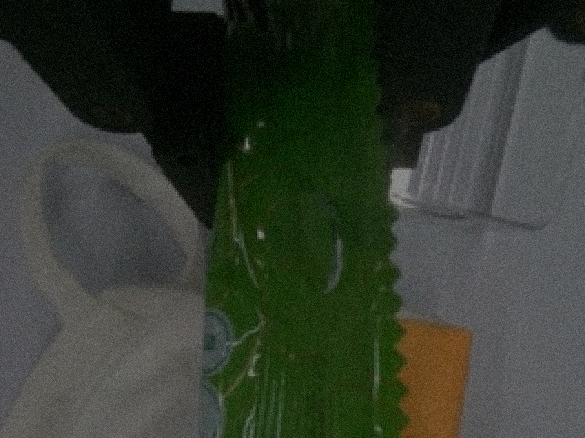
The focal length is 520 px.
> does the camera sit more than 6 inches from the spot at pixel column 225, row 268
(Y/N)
N
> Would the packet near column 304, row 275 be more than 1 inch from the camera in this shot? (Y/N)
Y
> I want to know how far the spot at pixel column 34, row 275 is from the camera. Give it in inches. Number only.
10.2
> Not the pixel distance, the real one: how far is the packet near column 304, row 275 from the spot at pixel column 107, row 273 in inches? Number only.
10.1
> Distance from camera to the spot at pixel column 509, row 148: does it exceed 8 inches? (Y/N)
Y
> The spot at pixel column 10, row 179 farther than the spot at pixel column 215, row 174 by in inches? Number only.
9.0
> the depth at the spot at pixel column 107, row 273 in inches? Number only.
12.2
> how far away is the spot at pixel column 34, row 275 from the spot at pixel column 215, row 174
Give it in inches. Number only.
8.1
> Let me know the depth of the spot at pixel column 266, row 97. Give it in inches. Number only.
3.2
